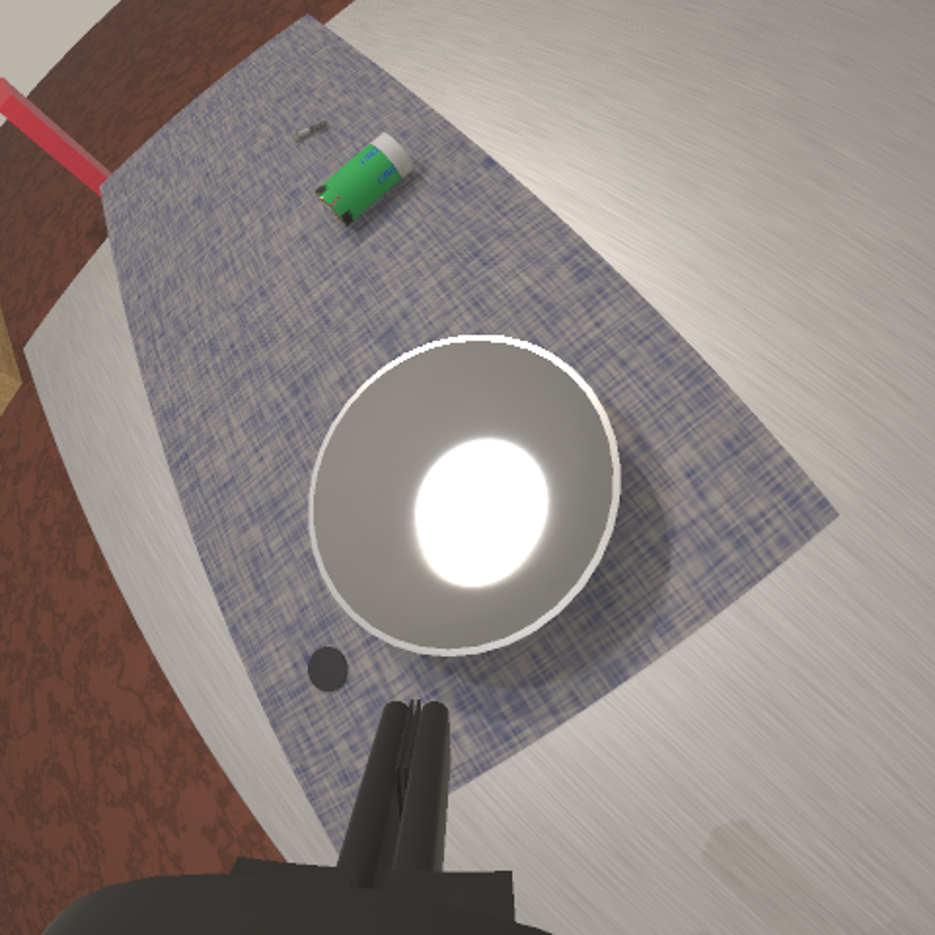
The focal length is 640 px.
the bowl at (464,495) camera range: 315mm
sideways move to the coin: 63mm to the left
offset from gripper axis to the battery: 59mm to the left / 222mm up
